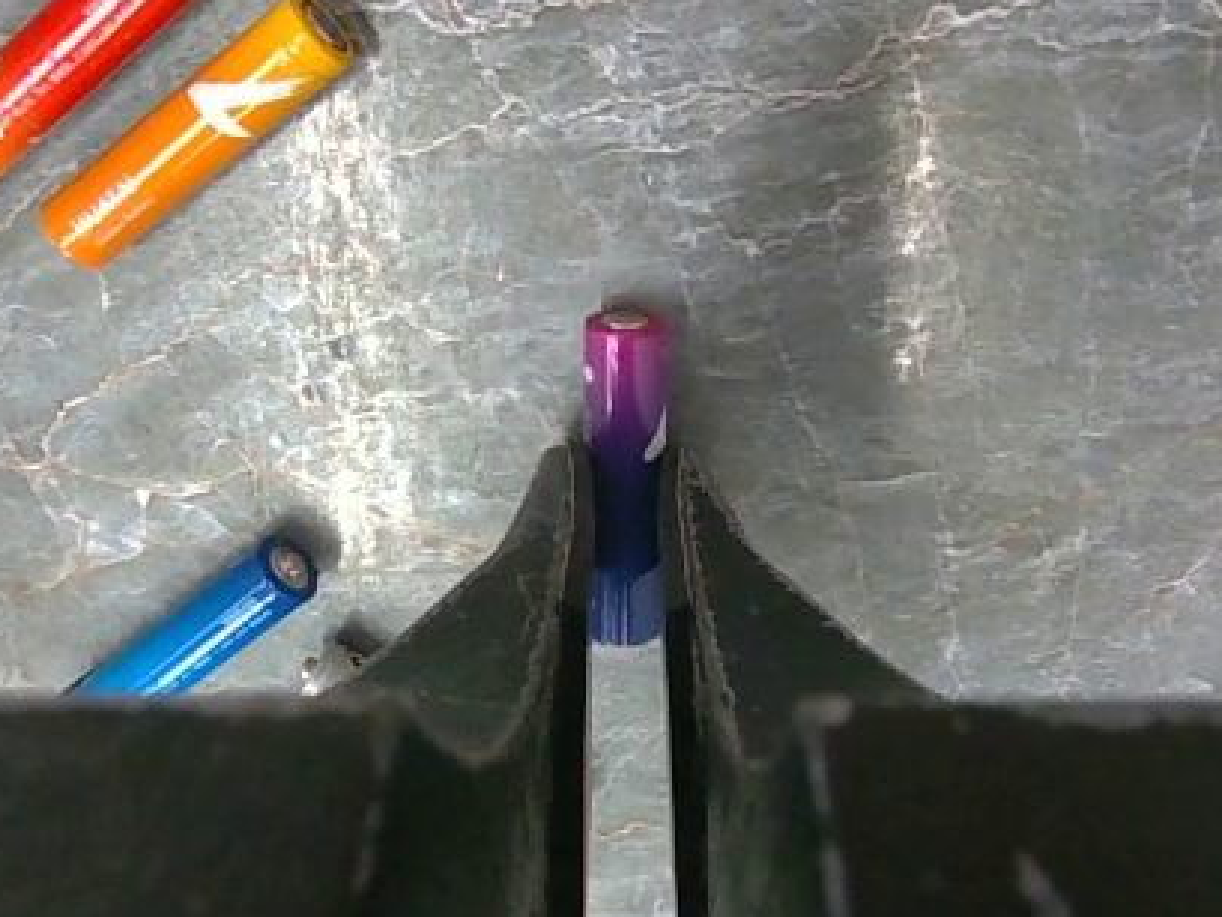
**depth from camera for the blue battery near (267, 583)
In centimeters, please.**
About 15.2 centimeters from the camera.

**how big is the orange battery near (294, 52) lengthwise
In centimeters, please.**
I'd say 4.3 centimeters.

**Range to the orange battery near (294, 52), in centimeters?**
Maybe 13.0 centimeters.

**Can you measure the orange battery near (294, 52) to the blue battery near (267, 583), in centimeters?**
Approximately 6.8 centimeters.

